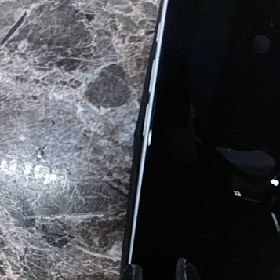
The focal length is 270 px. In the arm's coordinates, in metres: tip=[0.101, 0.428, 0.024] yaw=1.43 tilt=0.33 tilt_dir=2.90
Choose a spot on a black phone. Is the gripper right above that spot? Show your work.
Black phone: pixel (244, 138)
Spot straight below the gripper: (158, 257)
Gap right in the image ≈ 0.030 m
Gap up in the image ≈ 0.052 m
Image right, in the arm's axes = (cos(yaw), sin(yaw)) = (cos(1.43), sin(1.43)) = (0.140, 0.990)
Image up, in the arm's axes = (-sin(yaw), cos(yaw)) = (-0.990, 0.140)
Move = gap right × image right + gap up × image up = 0.030 × (0.140, 0.990) + 0.052 × (-0.990, 0.140) = (-0.047, 0.037) m
Target = tip + move = (0.101, 0.428) + (-0.047, 0.037) = (0.054, 0.465) m
Length of the move = √((-0.047)² + 0.037²) = 0.060 m
Lined up (within 0.02 m)? 0.060 ≥ 0.02, so no
